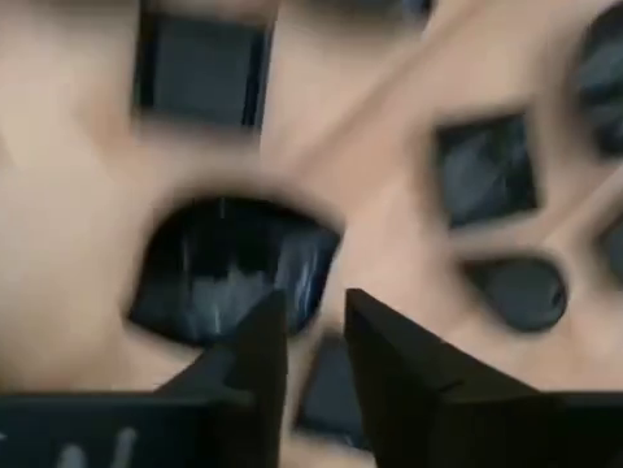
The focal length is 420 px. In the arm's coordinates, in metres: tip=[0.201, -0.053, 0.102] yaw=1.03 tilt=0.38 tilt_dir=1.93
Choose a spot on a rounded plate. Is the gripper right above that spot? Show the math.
Rounded plate: at (229, 265)
Spot straight below the gripper: (255, 267)
Error right in the picture ≈ -0.013 m
Error up in the picture ≈ 0.000 m
Picture right, in the arm's axes = (cos(yaw), sin(yaw)) = (cos(1.03), sin(1.03)) = (0.515, 0.857)
Picture up, in the arm's axes = (-sin(yaw), cos(yaw)) = (-0.857, 0.515)
Move = error right · picture right + error up · picture up = -0.013 · (0.515, 0.857) + 0.000 · (-0.857, 0.515) = (-0.007, -0.011) m
New position = tip + move = (0.201, -0.053) + (-0.007, -0.011) = (0.194, -0.064) m
Length of the move = √((-0.007)² + (-0.011)²) = 0.013 m
Lined up (within 0.02 m)? 0.013 < 0.02, so yes
